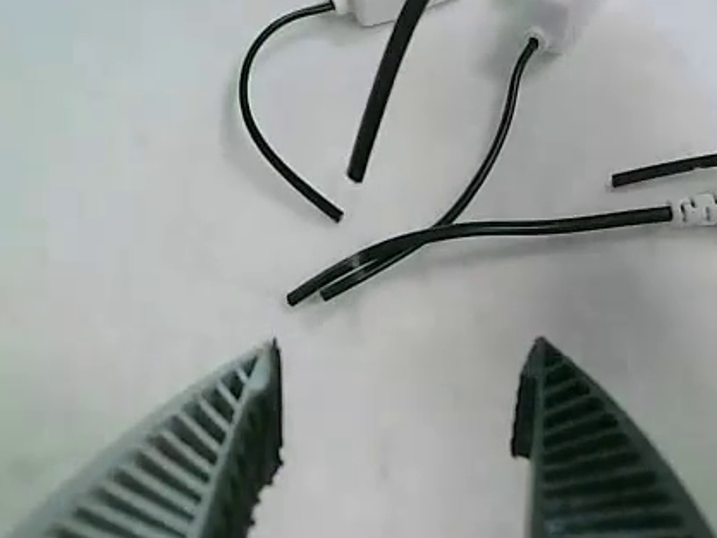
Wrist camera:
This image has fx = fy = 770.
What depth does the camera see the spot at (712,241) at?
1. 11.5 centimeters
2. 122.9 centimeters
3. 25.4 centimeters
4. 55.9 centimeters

3

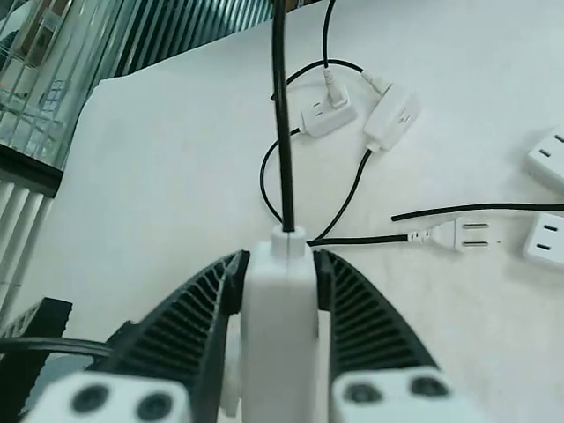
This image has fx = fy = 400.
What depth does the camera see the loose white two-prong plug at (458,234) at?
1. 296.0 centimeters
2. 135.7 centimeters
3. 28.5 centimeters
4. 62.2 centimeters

3

